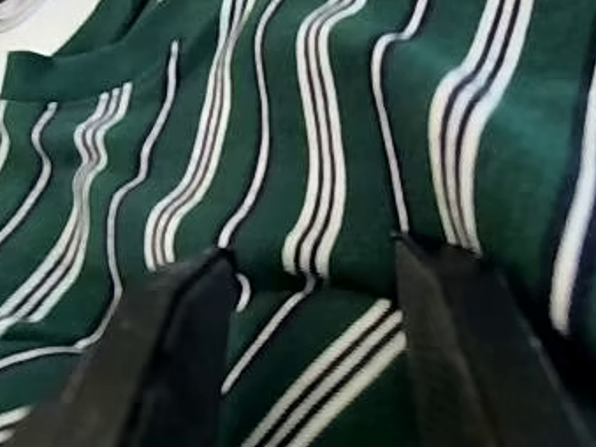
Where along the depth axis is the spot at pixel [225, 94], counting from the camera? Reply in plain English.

I'd estimate 15.5 cm.

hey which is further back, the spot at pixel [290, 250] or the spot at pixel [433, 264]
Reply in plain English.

The spot at pixel [290, 250] sits farther back.

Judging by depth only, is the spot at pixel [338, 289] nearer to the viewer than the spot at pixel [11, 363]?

yep

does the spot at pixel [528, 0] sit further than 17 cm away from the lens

nope

